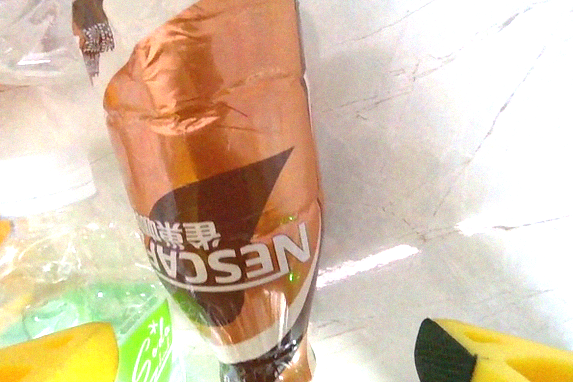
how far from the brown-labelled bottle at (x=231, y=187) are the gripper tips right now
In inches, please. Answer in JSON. {"answer_in": 1.5}
